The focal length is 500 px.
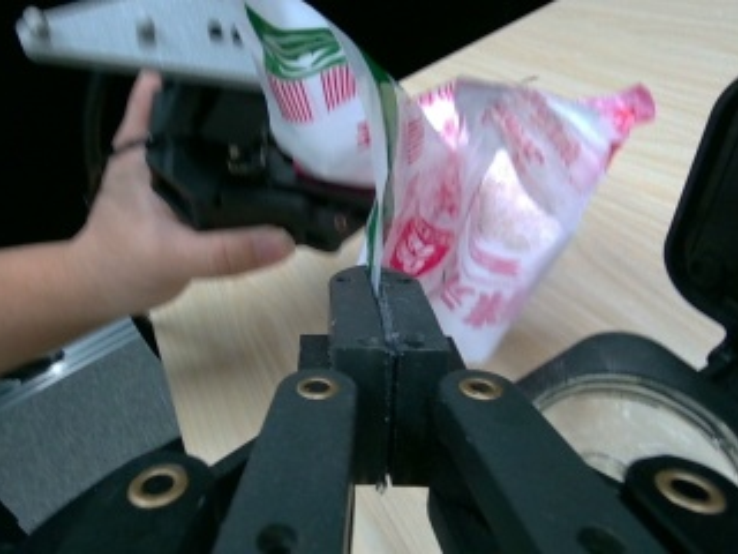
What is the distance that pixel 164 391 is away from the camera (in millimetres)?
1173

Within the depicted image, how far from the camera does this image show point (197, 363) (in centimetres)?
31.8

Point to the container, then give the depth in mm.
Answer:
(646, 428), 159 mm

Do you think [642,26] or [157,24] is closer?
[157,24]

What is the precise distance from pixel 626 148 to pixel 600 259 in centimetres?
11.0

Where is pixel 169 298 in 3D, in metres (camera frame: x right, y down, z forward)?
(-0.098, 0.011, 0.238)

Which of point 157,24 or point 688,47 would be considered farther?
point 688,47

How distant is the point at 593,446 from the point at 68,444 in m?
1.287

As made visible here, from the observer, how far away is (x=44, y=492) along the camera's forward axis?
1048 millimetres

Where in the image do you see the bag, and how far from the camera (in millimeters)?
(496, 208), 184 millimeters

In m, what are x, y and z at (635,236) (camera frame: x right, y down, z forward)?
(0.154, -0.023, 0.303)

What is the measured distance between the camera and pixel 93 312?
24.8cm

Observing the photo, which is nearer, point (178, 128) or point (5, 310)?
point (178, 128)

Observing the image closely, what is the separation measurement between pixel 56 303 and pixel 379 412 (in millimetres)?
229

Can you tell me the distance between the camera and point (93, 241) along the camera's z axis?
0.755ft

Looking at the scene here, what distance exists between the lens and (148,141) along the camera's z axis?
0.188 m

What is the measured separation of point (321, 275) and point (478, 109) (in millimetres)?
187

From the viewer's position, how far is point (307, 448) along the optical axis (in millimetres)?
60

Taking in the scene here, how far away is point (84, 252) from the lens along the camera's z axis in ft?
0.767
